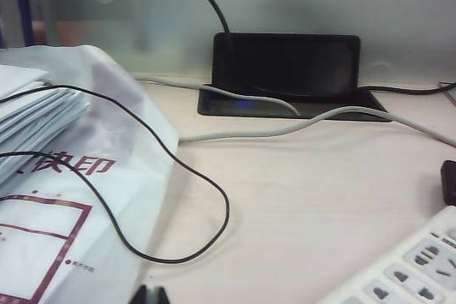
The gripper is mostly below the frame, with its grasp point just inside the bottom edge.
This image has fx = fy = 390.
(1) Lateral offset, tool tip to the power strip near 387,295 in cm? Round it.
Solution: 13 to the right
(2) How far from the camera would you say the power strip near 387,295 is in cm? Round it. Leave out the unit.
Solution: 24
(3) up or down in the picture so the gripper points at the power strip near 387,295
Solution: down
